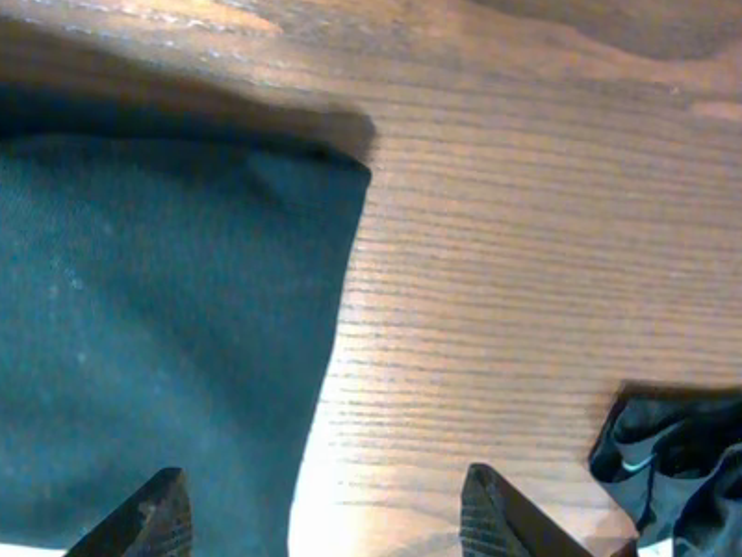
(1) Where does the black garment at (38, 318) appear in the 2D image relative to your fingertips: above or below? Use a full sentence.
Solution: In the 2D image, the black garment at (38, 318) is above the fingertips.
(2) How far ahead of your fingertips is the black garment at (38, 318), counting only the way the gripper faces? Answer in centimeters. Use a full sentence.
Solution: The remaining forward travel before the fingers are even with the black garment at (38, 318) is 8.9 centimeters.
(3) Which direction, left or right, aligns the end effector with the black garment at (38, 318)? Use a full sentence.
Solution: Relative to the gripper, the black garment at (38, 318) is on the left.
